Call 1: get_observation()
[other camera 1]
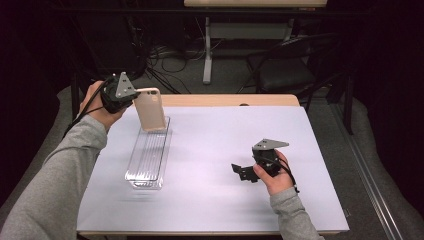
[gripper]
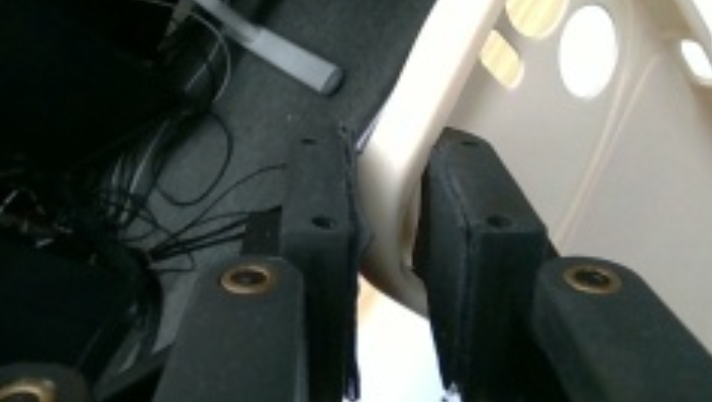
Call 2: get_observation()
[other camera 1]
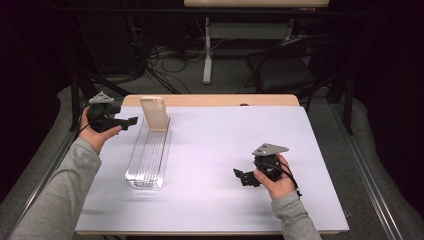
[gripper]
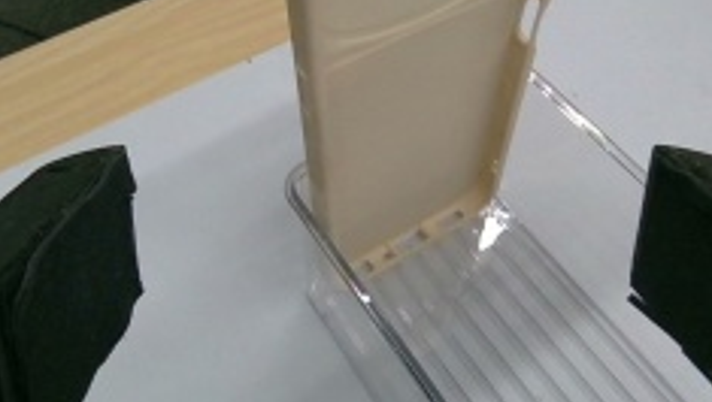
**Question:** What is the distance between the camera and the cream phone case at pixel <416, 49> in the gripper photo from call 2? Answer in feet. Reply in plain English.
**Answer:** That's 0.6 ft.

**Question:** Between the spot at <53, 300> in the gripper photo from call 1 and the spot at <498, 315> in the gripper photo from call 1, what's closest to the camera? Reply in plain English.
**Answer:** The spot at <498, 315> in the gripper photo from call 1.

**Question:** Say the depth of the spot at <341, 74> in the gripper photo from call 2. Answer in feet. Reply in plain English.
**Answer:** 0.6 ft.

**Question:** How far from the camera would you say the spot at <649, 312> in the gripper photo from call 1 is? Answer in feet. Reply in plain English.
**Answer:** The camera is 0.2 ft from the spot at <649, 312> in the gripper photo from call 1.

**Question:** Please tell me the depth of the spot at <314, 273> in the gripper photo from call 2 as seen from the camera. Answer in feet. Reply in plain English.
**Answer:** Roughly 0.9 ft from the viewpoint.

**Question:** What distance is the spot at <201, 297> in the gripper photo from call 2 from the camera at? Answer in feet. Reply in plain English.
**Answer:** It's roughly 0.9 ft from the lens.

